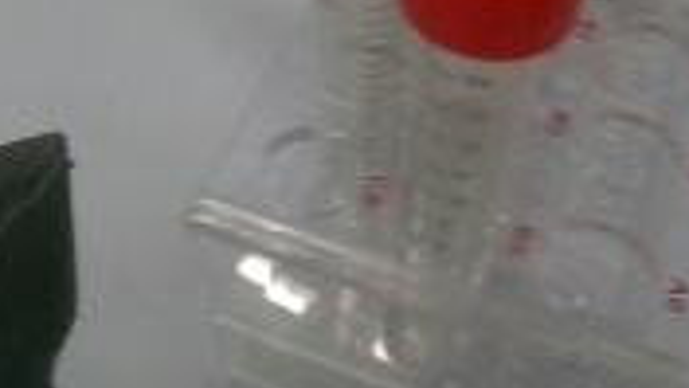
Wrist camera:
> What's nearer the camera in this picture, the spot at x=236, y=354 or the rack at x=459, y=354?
the rack at x=459, y=354
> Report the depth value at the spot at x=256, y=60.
0.250m
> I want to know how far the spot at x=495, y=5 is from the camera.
0.089m
